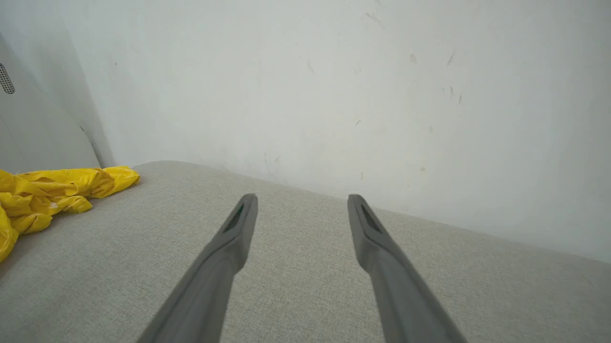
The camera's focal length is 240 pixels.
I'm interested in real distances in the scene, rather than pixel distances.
the point at <365, 59> / the point at <88, 74> distance ... 94 centimeters
the point at <253, 313> depth (from camera) ... 24 centimeters
the point at <481, 281> vs the point at <480, 192> closest ... the point at <481, 281>
more distant of the point at <365, 59> / the point at <88, 74> ... the point at <88, 74>
the point at <284, 164> distance to camera ... 64 centimeters
